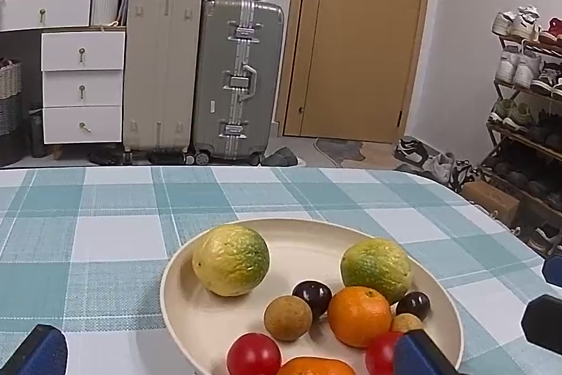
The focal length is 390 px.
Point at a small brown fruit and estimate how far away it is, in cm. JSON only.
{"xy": [288, 315], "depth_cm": 25.0}
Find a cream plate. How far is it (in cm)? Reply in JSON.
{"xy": [202, 323], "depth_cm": 27.0}
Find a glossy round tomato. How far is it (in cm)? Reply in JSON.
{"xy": [380, 349], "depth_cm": 22.6}
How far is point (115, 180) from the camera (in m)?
0.48
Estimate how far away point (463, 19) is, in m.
2.00
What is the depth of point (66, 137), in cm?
176.7
